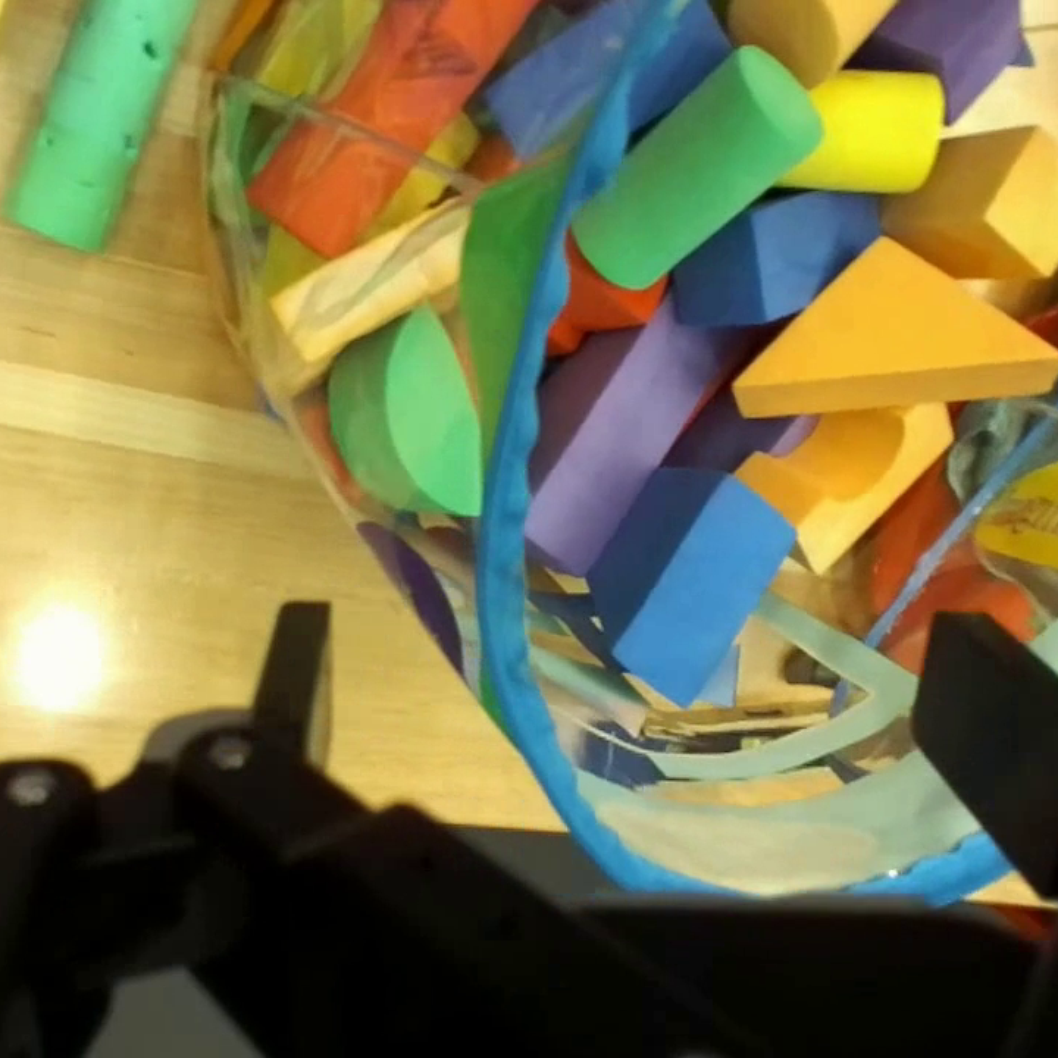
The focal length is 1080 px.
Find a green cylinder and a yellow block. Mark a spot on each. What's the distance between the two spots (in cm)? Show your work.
Green cylinder: pixel (695, 171), depth ≈ 32.1 cm
Yellow block: pixel (875, 132), depth ≈ 34.8 cm
Difference across the image ≈ 6.8 cm
Depth difference = 34.8 - 32.1 = 2.7 cm
Straight-line distance = sqrt(difference across the image^2 + depth difference^2) = sqrt(6.8^2 + 2.7^2) = 7.3 cm
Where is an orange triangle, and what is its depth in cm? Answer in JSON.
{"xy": [895, 337], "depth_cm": 36.0}
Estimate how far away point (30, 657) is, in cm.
47.9
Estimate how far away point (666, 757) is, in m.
0.332
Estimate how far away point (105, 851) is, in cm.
10.7
